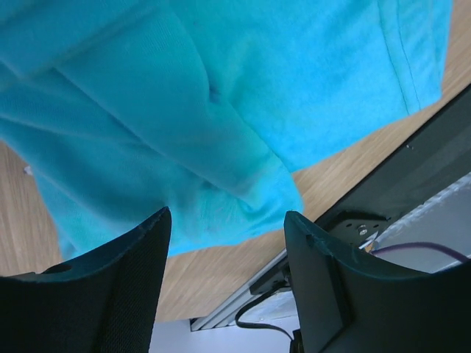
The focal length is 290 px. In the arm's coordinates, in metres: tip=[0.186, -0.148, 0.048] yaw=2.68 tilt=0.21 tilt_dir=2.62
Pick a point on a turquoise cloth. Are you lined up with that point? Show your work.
Turquoise cloth: at (187, 106)
Where the gripper would land: (224, 190)
Error right in the picture ~ -0.013 m
Error up in the picture ~ 0.060 m
Picture right, in the arm's axes = (cos(yaw), sin(yaw)) = (cos(2.68), sin(2.68)) = (-0.895, 0.445)
Picture up, in the arm's axes = (-sin(yaw), cos(yaw)) = (-0.445, -0.895)
Move = error right * picture right + error up * picture up = -0.013 * (-0.895, 0.445) + 0.060 * (-0.445, -0.895) = (-0.015, -0.059) m
Goal = tip + move = (0.186, -0.148) + (-0.015, -0.059) = (0.171, -0.207) m
Distance to move = sqrt((-0.015)**2 + (-0.059)**2) = 0.061 m
Lined up (within 0.02 m)? 0.061 >= 0.02, so no
